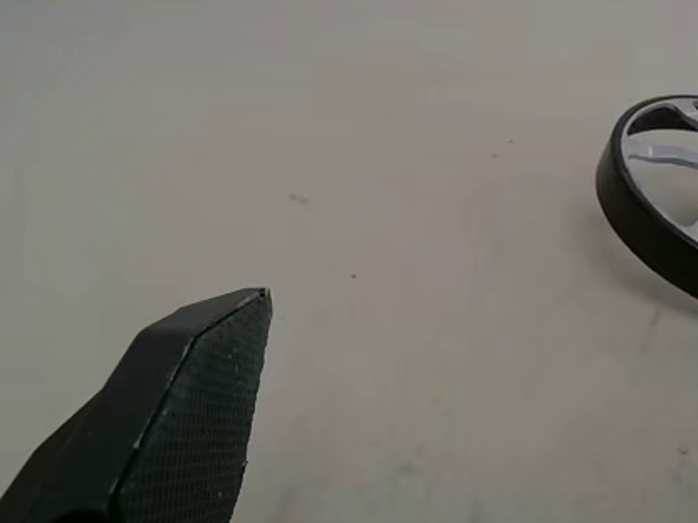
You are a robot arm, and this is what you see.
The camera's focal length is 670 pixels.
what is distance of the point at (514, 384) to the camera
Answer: 6.7 in
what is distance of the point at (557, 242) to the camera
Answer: 8.6 in
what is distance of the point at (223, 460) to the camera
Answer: 3.3 in
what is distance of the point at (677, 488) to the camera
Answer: 5.4 in
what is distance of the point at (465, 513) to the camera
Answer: 5.6 in
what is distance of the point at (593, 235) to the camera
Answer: 8.7 in
